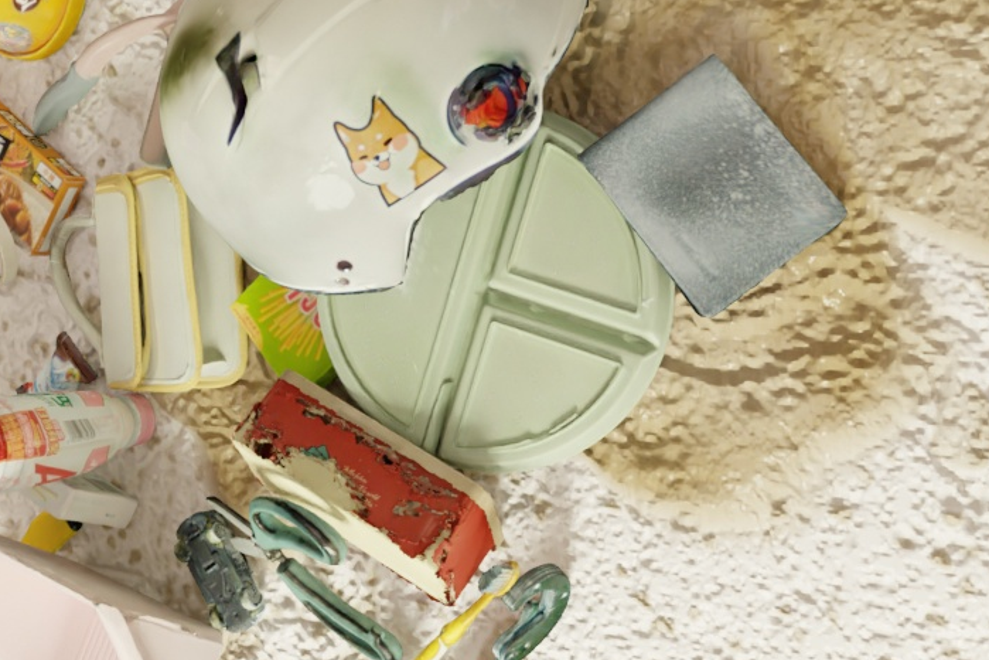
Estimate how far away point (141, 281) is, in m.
0.929
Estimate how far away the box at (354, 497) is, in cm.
82.3
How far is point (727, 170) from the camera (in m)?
0.719
